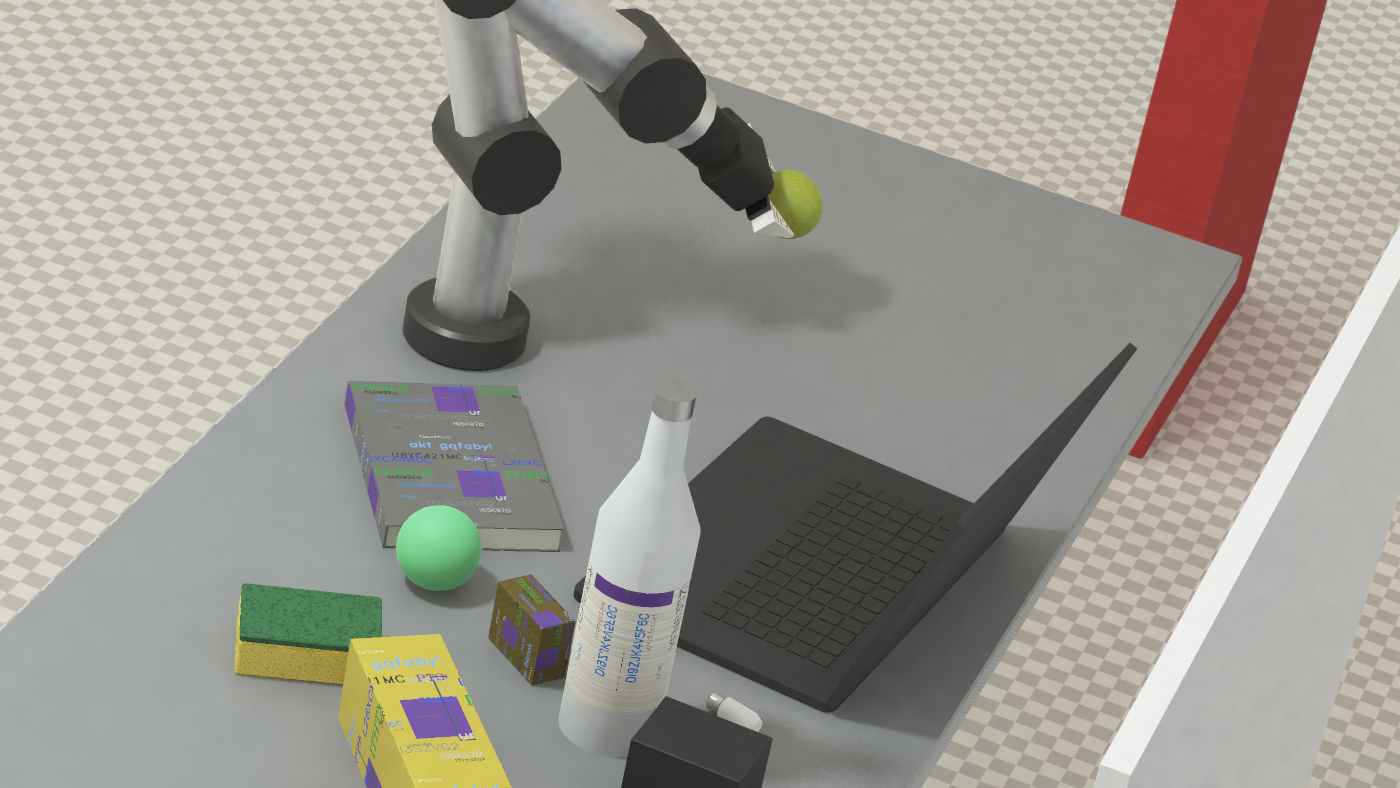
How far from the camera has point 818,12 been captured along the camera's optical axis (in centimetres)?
585.3

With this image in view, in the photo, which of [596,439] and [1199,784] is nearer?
[1199,784]

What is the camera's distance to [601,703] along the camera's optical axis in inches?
120.72

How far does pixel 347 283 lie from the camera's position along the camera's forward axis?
4991 mm

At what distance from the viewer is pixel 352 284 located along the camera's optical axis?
499.1cm

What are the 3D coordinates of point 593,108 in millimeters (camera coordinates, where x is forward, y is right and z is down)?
(3966, -102, -273)

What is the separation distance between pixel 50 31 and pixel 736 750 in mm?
2667

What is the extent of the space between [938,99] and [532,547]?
2.48m

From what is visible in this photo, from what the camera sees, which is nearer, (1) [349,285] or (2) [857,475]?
(2) [857,475]

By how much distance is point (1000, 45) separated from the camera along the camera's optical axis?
5866 millimetres

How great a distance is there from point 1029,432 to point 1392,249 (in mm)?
481

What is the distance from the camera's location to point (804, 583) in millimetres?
3311

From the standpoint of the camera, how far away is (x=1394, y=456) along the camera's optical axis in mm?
3767

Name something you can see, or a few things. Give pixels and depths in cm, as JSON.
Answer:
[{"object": "sponge", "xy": [301, 631], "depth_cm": 309.2}, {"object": "box", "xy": [531, 629], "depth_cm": 313.4}]

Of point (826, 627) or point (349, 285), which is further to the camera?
point (349, 285)

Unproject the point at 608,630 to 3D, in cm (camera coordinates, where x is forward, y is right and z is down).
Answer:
(303.5, -6.7, 17.3)

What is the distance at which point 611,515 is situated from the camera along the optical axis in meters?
3.00

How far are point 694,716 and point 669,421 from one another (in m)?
0.22
